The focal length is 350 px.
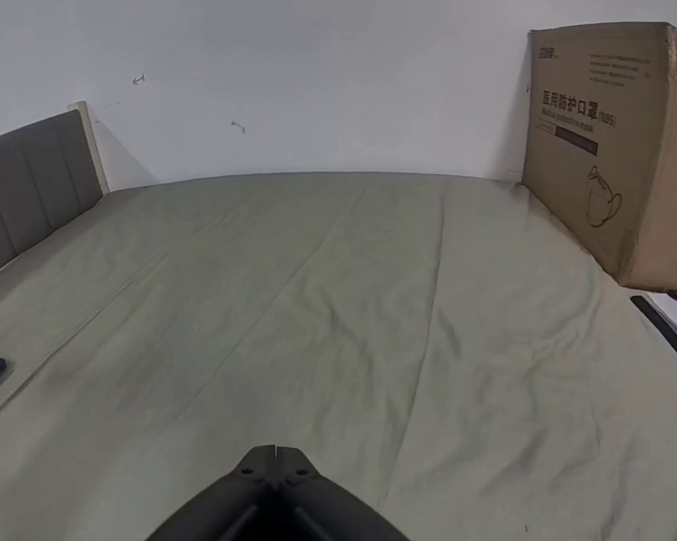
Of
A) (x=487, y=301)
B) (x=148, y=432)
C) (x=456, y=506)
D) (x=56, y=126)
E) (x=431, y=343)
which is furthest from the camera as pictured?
(x=56, y=126)

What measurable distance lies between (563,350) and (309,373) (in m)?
0.34

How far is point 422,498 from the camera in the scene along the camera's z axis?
25.2 centimetres

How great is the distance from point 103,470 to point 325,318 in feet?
1.06

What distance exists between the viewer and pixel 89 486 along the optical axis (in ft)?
0.75

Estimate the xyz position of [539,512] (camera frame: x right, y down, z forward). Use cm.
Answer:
(19.1, 20.2, 23.0)

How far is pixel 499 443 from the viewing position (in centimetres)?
29.5

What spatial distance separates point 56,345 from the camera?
393 millimetres

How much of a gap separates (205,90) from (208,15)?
25.2 centimetres

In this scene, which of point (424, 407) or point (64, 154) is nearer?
point (424, 407)

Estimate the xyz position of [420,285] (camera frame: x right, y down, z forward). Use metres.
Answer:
(0.125, 0.021, 0.527)

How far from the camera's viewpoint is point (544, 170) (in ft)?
2.93

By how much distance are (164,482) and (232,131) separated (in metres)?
1.04

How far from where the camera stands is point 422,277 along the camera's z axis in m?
0.54

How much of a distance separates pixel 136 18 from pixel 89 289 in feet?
3.11

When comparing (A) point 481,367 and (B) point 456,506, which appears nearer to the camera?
(B) point 456,506

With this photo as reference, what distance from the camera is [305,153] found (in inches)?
42.18

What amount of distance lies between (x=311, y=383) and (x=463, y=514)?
20.4 centimetres

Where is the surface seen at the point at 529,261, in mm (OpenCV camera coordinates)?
(357, -24, 598)

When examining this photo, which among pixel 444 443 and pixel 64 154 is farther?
pixel 64 154

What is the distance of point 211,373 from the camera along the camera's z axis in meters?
0.37

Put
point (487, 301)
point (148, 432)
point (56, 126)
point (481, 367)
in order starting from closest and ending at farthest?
point (148, 432), point (481, 367), point (487, 301), point (56, 126)

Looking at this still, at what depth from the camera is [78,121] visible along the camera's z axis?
0.94m
